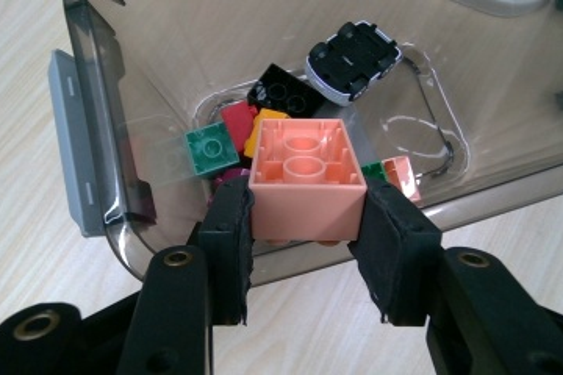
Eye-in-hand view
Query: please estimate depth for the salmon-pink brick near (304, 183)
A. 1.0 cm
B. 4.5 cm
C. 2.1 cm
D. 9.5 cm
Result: D
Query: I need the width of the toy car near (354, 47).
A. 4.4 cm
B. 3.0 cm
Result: A
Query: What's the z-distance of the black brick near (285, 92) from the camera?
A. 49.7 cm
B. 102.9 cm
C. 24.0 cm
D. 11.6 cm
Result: C
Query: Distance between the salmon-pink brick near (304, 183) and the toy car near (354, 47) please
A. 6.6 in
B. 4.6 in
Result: A
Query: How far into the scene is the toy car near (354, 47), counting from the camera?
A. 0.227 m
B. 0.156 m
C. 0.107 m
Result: A
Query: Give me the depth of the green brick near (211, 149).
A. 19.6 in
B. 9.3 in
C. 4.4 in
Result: B
